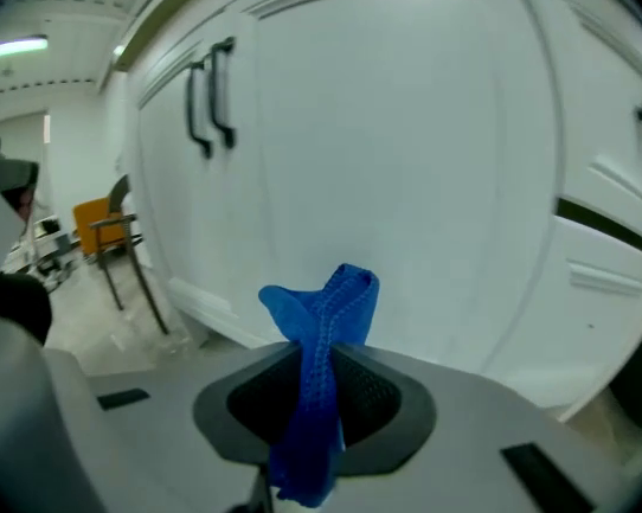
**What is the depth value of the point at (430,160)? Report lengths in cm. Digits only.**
10

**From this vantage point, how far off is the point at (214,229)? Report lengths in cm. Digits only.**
21

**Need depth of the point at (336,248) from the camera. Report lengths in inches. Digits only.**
6

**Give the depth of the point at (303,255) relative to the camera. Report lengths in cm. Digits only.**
17

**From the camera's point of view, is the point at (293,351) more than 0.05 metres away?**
Yes

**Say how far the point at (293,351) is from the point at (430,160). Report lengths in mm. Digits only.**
151

